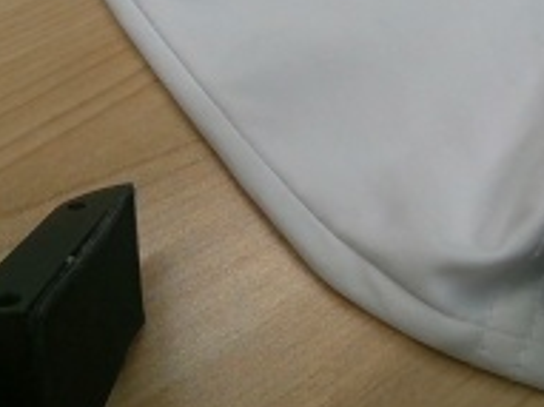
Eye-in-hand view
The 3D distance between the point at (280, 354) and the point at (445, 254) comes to 4 cm.
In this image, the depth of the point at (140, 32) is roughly 14 cm.
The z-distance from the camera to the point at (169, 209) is 12 cm.
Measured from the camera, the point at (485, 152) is 12 cm away.
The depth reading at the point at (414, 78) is 13 cm.
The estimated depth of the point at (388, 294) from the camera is 11 cm.
